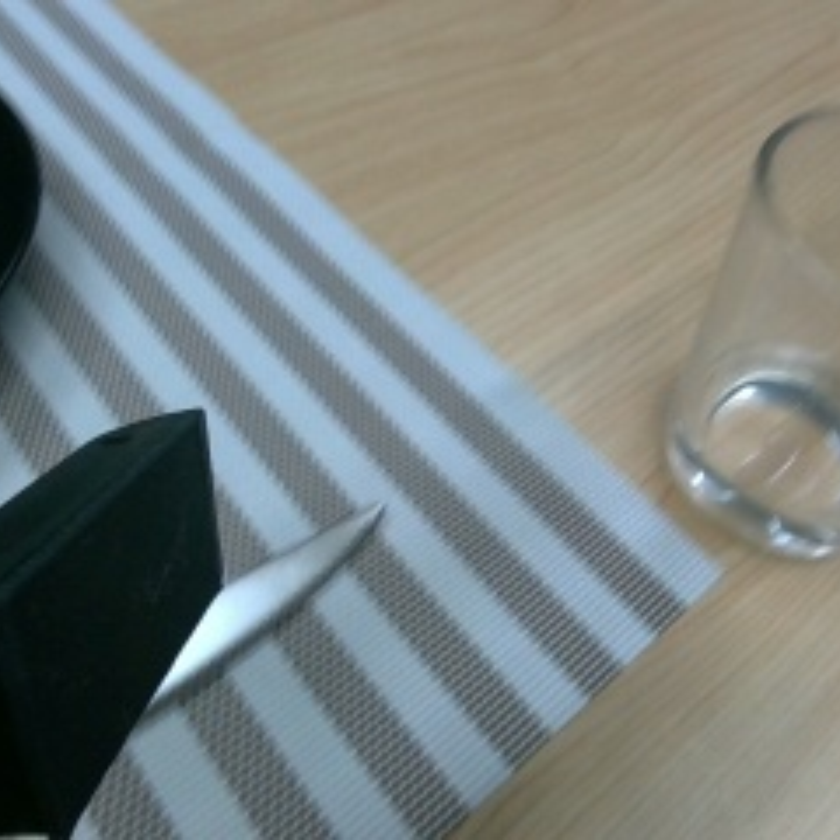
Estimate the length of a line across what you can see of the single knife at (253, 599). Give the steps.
Physical size ≈ 1.3 cm
Endpoints: (238, 580), (275, 626)
Size in pixels = √((275 − 238)² + (626 − 580)²) = 59 px
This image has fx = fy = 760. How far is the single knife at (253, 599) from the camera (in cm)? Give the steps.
Depth = focal length × physical size / size in pixels = 760 × 1.3 / 59 = 16.7 cm
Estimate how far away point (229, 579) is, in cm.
17.5
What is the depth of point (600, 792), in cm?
15.6
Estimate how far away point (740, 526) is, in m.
0.19
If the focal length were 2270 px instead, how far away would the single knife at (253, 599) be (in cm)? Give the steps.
Depth = focal length × physical size / size in pixels = 2270 × 1.3 / 59 = 50.0 cm
